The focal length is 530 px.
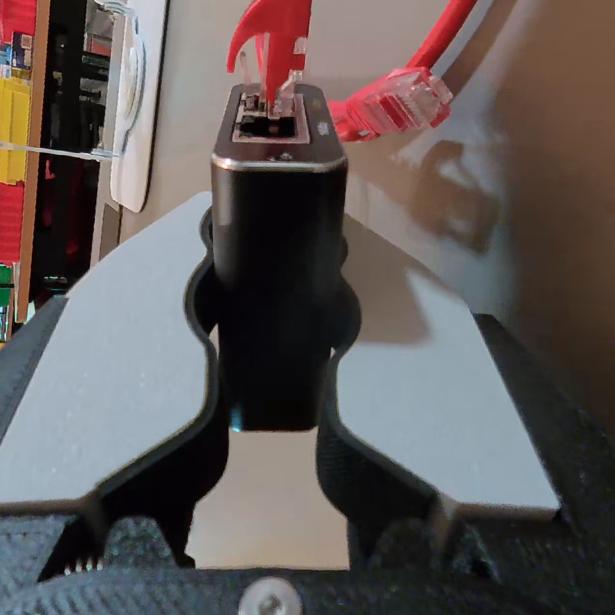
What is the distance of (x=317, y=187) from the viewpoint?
8.1 cm

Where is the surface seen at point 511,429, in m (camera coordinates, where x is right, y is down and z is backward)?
(0.027, 0.016, -0.076)

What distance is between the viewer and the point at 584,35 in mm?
107

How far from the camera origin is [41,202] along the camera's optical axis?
170.5 centimetres

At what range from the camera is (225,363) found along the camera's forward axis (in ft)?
0.333

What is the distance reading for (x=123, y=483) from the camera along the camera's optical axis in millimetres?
67

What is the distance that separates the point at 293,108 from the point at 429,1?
77 mm

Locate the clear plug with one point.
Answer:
(282, 84)

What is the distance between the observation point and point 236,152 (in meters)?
0.083

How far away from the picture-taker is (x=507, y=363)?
85 millimetres

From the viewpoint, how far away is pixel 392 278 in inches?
3.98

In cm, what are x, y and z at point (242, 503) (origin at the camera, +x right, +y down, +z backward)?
(-3.1, 8.7, -25.2)

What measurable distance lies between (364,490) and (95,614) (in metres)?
0.036

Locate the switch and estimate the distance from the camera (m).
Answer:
(277, 275), 0.090 m
